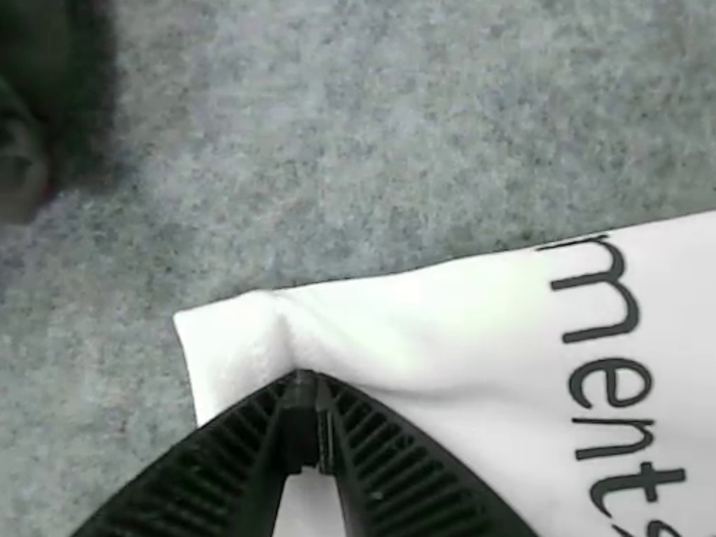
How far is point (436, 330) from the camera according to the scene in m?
0.12

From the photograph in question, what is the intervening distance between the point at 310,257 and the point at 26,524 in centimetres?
7.9

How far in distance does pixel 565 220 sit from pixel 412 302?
32 millimetres

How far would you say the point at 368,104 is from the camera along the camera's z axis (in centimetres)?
12.2

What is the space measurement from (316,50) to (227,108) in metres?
0.02

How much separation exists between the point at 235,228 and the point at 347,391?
0.04m

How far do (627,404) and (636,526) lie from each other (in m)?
0.02

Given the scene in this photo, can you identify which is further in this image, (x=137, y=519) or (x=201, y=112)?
(x=201, y=112)

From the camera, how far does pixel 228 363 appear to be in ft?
0.40

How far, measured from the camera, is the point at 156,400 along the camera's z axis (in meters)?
0.12

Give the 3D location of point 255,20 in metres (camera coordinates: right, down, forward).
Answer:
(-0.020, -0.047, 0.124)

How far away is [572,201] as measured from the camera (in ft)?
0.40

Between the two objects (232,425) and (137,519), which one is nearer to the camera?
(137,519)

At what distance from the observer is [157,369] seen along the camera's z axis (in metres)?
0.12

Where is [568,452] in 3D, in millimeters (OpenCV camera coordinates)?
(37, 32, 115)

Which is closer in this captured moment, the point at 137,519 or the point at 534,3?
the point at 137,519

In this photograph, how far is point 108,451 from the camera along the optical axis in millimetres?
126

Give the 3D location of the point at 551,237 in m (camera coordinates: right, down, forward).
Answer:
(0.036, -0.006, 0.120)

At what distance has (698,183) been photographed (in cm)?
11.9

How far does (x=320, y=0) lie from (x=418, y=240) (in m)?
0.05

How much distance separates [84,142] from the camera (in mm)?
126
